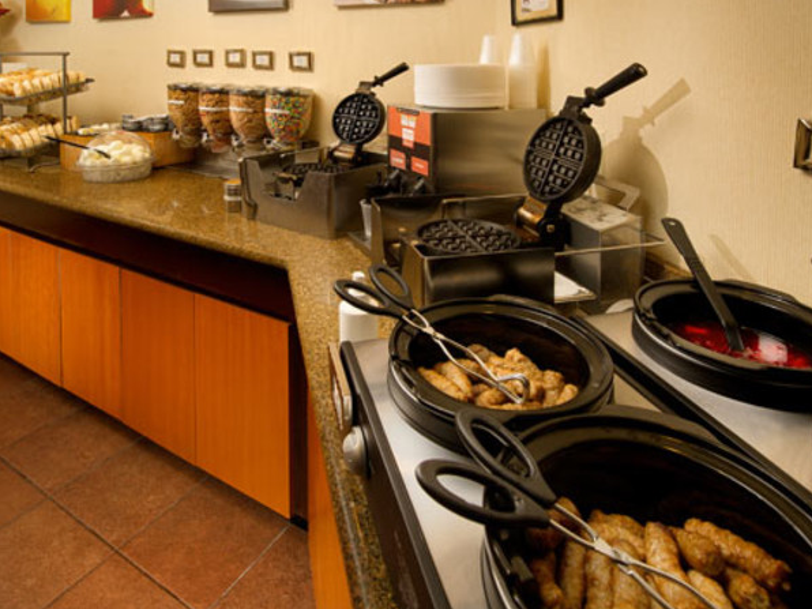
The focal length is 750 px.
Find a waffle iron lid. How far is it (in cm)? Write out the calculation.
Position in the image: (570, 145)
Edges: (534, 198), (634, 63)
Size in pixels = sqrt((634 - 534)**2 + (198 - 63)**2) = 168 px
Real size ~ 29.3 cm
Distance = focal length * real size / size in pixels = 750 * 29.3 / 168 = 130.8 cm
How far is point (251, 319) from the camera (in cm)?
174.4
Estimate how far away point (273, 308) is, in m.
1.707
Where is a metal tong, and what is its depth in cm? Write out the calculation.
Position in the image: (420, 323)
Edges: (344, 278), (525, 397)
Size in pixels = sqrt((525 - 344)**2 + (397 - 278)**2) = 217 px
Real size ~ 26.8 cm
Distance = focal length * real size / size in pixels = 750 * 26.8 / 217 = 92.6 cm
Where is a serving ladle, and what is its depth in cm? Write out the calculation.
Position in the image: (705, 281)
Edges: (668, 217), (743, 349)
Size in pixels = sqrt((743 - 668)**2 + (349 - 217)**2) = 152 px
Real size ~ 20.1 cm
Distance = focal length * real size / size in pixels = 750 * 20.1 / 152 = 99.2 cm
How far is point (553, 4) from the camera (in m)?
1.701
